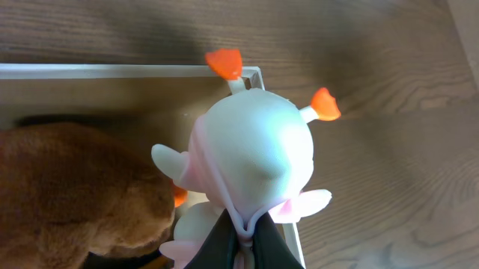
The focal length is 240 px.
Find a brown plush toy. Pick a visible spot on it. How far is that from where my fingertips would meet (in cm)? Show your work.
Where the fingertips would meet: at (238, 220), depth ≈ 9.5 cm
Brown plush toy: at (87, 201), depth ≈ 12.9 cm
Forward = object depth − fingertip depth = 12.9 − 9.5 = 3.4 cm
Right of the fingertips ≈ -8.1 cm
Down from the fingertips ≈ 0.2 cm
Total distance = √(forward² + right² + down²) = √(3.4² + (-8.1)² + 0.2²) = 8.8 cm
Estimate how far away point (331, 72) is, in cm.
35.3
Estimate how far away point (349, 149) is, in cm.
33.5
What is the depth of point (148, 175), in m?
0.16
